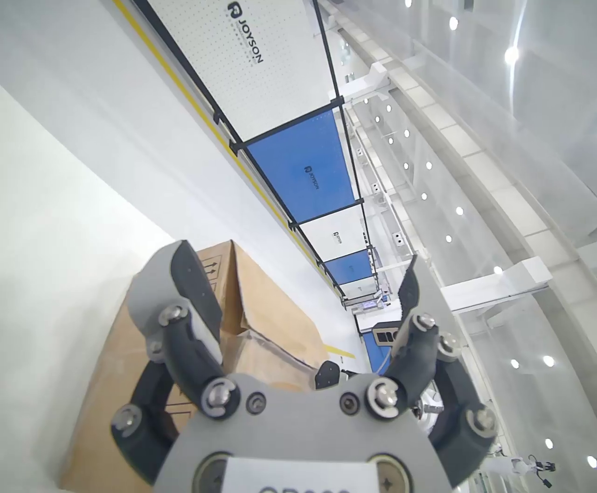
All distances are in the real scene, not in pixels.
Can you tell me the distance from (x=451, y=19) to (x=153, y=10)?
602.1cm

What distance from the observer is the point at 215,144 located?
189.1 centimetres

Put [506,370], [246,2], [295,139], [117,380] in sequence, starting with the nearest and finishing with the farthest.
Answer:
1. [117,380]
2. [246,2]
3. [295,139]
4. [506,370]

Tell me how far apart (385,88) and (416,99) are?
3.313 feet

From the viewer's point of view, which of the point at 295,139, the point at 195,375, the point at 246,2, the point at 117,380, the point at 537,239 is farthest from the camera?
the point at 537,239

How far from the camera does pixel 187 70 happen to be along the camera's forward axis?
1.627 m

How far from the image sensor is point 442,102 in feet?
18.210

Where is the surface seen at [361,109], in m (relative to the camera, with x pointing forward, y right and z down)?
(7.195, 1.914, -4.511)

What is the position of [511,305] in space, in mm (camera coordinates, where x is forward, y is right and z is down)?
(5312, 5255, 1489)

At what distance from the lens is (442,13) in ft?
14.147

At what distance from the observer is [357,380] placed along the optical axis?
0.063m

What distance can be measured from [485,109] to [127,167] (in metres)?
6.523

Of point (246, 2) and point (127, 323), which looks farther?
point (246, 2)

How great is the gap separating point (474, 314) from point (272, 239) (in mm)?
6815

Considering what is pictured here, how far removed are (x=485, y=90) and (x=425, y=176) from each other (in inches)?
100.58

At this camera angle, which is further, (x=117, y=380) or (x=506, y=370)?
(x=506, y=370)

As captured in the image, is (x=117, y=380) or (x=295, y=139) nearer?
(x=117, y=380)

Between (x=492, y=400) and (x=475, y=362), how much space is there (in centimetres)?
94.5

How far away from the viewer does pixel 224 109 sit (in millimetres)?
1905

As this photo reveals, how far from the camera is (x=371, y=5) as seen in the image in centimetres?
595.3

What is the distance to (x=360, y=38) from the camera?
6.261 meters

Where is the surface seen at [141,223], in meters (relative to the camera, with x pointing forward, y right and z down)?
(0.341, -0.255, -0.037)

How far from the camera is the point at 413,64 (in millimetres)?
5822
